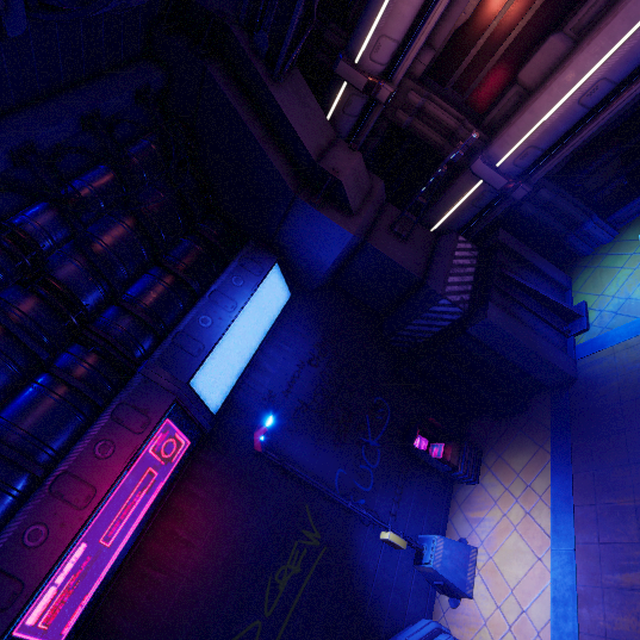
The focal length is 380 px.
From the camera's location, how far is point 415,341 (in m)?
11.7

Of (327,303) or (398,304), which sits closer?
(398,304)

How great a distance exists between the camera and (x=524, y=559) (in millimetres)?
8221

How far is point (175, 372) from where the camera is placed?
8257mm

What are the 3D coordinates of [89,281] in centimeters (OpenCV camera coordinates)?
(-478, -80, 765)

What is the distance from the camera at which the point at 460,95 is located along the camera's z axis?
1075cm

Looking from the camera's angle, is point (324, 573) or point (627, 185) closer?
point (324, 573)

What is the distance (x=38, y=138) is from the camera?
6.19 m

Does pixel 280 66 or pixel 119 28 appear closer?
pixel 119 28

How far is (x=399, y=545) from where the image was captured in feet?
29.3

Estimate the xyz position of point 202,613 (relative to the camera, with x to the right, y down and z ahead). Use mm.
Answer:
(-2321, 5706, 7448)

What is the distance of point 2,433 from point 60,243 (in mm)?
3554

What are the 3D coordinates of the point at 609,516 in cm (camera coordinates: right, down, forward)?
(525, 358, 731)

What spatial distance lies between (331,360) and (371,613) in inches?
241

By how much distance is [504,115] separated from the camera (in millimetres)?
10591

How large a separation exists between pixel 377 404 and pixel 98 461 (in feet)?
24.4

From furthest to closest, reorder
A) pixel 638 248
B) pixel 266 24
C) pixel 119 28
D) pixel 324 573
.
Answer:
pixel 638 248, pixel 324 573, pixel 266 24, pixel 119 28

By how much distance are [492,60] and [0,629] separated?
597 inches

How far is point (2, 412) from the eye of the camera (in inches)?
266

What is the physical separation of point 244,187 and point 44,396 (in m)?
6.59

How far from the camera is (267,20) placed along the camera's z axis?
25.9 feet

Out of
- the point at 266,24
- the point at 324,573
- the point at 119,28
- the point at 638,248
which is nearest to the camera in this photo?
the point at 119,28

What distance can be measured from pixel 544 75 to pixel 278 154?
684 centimetres
